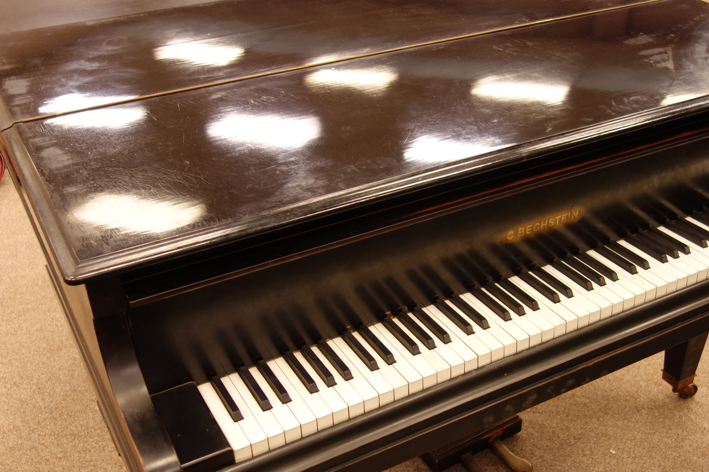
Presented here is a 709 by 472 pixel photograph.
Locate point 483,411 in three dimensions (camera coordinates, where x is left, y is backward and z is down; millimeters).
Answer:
(-260, -1448, 353)

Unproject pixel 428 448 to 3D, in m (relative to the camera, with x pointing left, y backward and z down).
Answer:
(-0.15, -1.43, 0.42)

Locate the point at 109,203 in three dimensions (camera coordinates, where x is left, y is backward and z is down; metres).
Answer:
(0.43, -1.34, -0.06)

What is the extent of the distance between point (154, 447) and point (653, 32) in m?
1.68

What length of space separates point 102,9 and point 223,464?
1.81m

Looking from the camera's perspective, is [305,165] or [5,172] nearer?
[305,165]

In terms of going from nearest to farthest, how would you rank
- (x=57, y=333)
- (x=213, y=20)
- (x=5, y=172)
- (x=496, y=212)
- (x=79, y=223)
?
(x=79, y=223)
(x=496, y=212)
(x=213, y=20)
(x=57, y=333)
(x=5, y=172)

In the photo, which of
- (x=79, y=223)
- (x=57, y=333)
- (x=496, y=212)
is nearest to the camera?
(x=79, y=223)

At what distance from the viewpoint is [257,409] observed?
1331mm

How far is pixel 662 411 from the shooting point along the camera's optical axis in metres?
2.38

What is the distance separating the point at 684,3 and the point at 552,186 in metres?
1.10

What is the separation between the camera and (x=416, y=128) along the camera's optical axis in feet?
5.07

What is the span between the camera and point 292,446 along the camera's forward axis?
1299 millimetres

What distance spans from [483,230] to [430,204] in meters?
0.16

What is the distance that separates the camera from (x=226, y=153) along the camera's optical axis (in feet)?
4.89

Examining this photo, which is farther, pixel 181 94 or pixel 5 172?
pixel 5 172

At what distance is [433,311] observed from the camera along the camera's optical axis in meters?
1.54

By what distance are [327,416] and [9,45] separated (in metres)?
1.58

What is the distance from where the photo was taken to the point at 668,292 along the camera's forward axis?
5.28 feet

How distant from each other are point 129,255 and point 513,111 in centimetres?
87

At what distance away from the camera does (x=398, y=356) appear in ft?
4.68

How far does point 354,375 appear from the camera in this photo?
139 centimetres
